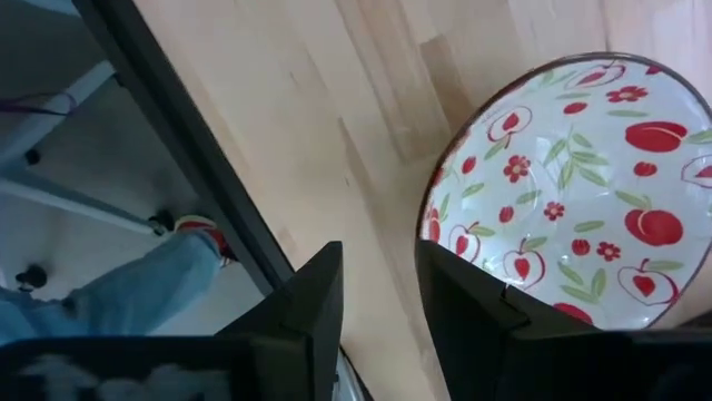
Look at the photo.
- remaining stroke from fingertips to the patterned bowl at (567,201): 3 inches.
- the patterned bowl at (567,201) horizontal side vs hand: Right.
